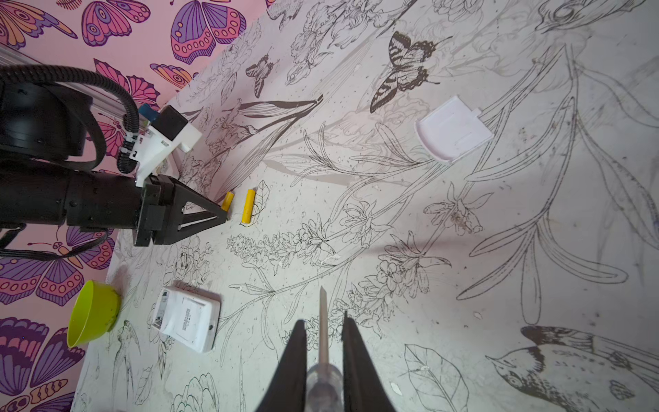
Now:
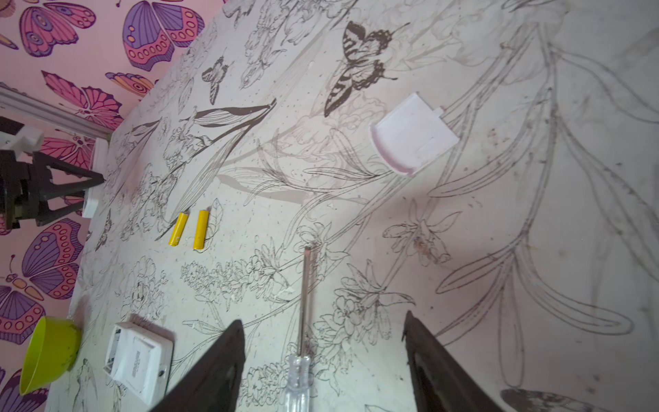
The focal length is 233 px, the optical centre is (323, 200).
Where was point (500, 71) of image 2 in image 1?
[531, 82]
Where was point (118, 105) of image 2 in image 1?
[157, 94]
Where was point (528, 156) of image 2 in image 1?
[551, 150]
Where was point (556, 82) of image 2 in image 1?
[578, 92]
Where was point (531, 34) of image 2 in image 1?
[559, 53]
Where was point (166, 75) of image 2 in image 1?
[207, 68]
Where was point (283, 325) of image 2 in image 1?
[330, 285]
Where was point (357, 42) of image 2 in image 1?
[403, 50]
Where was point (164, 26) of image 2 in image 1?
[210, 24]
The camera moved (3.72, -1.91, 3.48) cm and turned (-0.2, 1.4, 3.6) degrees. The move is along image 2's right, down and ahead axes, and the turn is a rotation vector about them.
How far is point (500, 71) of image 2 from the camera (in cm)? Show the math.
Same point in image 1: (531, 82)
Lens distortion: small, but non-square pixels can throw off triangulation
Depth by eye ≈ 13.9 cm
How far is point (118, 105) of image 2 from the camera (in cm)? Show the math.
Same point in image 1: (157, 94)
Lens distortion: small, but non-square pixels can throw off triangulation
Depth by eye ≈ 63.9 cm
